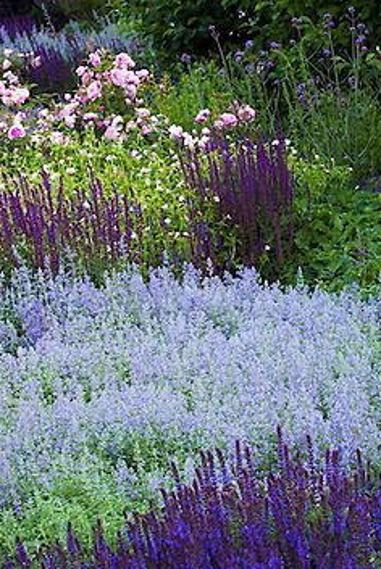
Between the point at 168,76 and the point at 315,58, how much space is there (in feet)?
3.62

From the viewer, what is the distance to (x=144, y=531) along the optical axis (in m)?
3.62

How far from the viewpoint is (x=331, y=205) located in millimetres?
7036

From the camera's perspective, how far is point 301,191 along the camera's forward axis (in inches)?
277

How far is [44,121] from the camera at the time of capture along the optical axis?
874cm

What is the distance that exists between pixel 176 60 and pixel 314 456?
6.85 meters

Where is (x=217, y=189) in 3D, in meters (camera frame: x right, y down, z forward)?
(0.11, -0.39, 6.75)

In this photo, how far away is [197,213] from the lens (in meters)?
6.62

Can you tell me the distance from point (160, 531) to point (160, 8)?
7296 mm

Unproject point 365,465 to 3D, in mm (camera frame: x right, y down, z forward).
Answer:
(425, 438, 4007)

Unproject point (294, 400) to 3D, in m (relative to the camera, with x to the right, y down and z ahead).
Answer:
(0.28, 0.32, 4.48)

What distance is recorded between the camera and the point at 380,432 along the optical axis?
429cm

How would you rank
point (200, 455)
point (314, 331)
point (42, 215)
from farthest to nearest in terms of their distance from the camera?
point (42, 215), point (314, 331), point (200, 455)

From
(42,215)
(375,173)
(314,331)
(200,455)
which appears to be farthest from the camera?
(375,173)

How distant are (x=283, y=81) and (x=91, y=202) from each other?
2.25 meters

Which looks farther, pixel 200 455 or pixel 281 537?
pixel 200 455

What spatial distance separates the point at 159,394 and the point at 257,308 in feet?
3.04

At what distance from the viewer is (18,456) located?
14.5 ft

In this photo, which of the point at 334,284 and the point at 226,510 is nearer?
the point at 226,510

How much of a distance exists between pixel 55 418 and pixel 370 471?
1009 millimetres

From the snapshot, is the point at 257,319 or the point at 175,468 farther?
the point at 257,319

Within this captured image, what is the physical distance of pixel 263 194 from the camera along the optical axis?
667cm

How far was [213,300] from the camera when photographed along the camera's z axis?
222 inches
